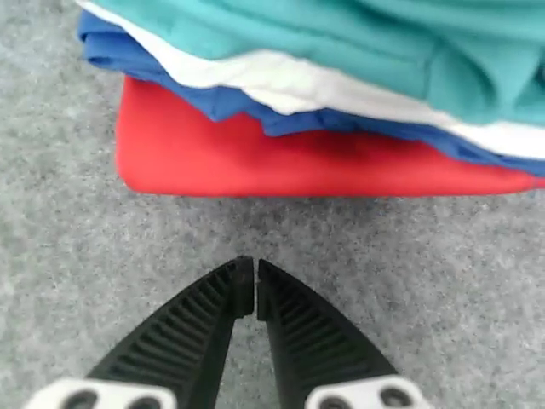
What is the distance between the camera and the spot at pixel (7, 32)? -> 5.8 in
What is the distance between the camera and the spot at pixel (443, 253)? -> 5.5 in
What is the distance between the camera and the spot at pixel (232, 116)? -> 4.4 in
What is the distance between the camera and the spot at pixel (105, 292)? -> 5.4 in
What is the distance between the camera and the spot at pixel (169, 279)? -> 5.4 in
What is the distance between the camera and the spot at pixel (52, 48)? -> 5.8 in
